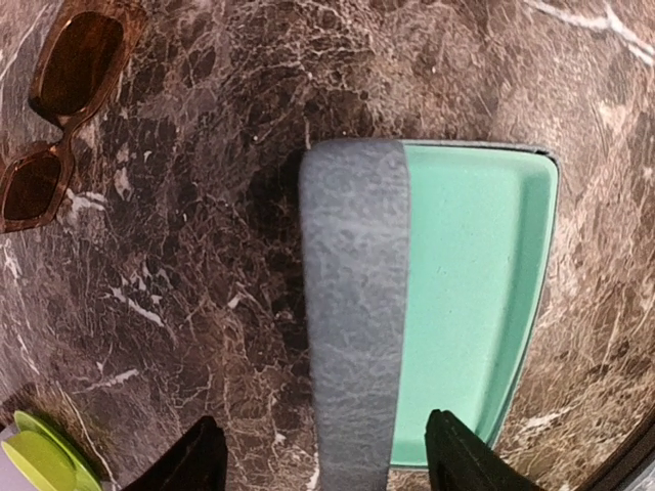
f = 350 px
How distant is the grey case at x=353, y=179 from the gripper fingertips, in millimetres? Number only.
76
